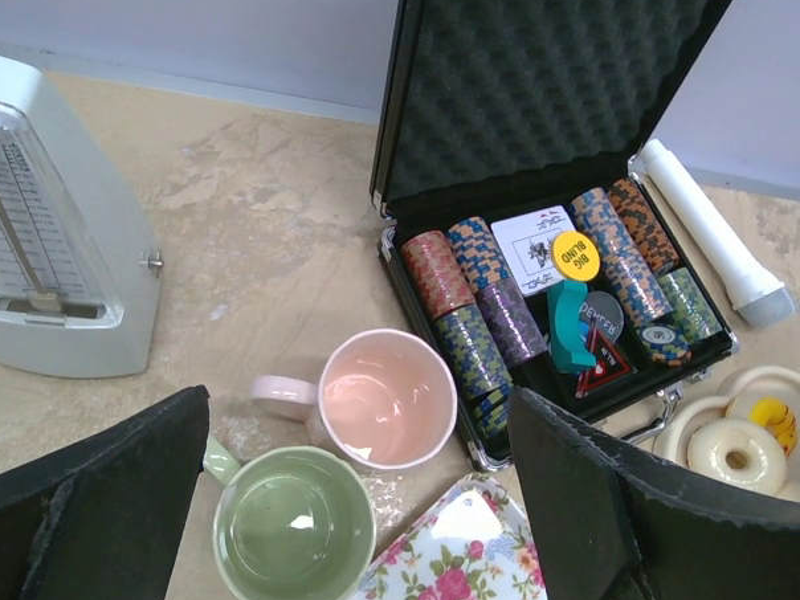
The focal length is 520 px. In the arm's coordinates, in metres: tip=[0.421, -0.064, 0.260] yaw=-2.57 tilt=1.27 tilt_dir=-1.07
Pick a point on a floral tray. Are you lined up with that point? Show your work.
Floral tray: at (462, 568)
Spot straight below the gripper: (285, 483)
Offset right in the picture ≈ 0.133 m
Offset up in the picture ≈ -0.054 m
Picture right, in the arm's axes = (cos(yaw), sin(yaw)) = (cos(-2.57), sin(-2.57)) = (-0.841, -0.541)
Picture up, in the arm's axes = (-sin(yaw), cos(yaw)) = (0.541, -0.841)
Move = offset right × picture right + offset up × picture up = 0.133 × (-0.841, -0.541) + (-0.054) × (0.541, -0.841) = (-0.141, -0.027) m
New position = tip + move = (0.421, -0.064) + (-0.141, -0.027) = (0.280, -0.091) m
Distance to move = √((-0.141)² + (-0.027)²) = 0.144 m
Lined up (within 0.02 m)? 0.144 ≥ 0.02, so no
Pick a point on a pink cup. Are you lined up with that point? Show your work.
Pink cup: at (383, 399)
Spot straight below the gripper: (285, 483)
Offset right in the picture ≈ 0.070 m
Offset up in the picture ≈ 0.064 m
Picture right, in the arm's axes = (cos(yaw), sin(yaw)) = (cos(-2.57), sin(-2.57)) = (-0.841, -0.541)
Picture up, in the arm's axes = (-sin(yaw), cos(yaw)) = (0.541, -0.841)
Move = offset right × picture right + offset up × picture up = 0.070 × (-0.841, -0.541) + 0.064 × (0.541, -0.841) = (-0.024, -0.092) m
New position = tip + move = (0.421, -0.064) + (-0.024, -0.092) = (0.397, -0.156) m
Distance to move = √((-0.024)² + (-0.092)²) = 0.095 m
Lined up (within 0.02 m)? 0.095 ≥ 0.02, so no
